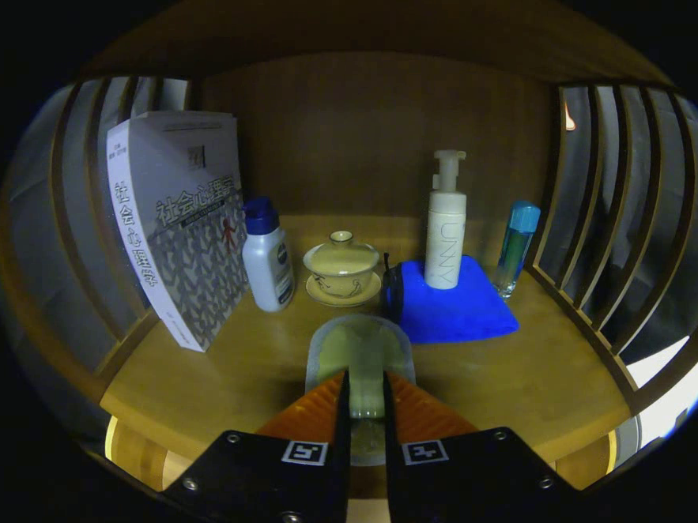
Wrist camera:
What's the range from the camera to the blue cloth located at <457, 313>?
0.249 metres
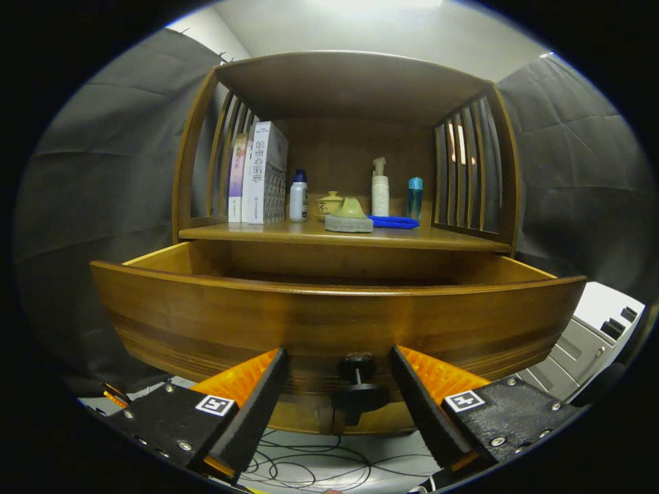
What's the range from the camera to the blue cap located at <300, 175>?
0.496 metres
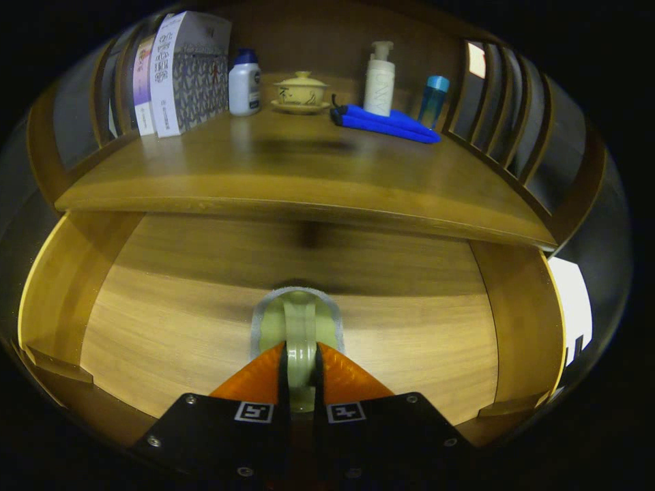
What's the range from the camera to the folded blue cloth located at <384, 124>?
0.241 metres
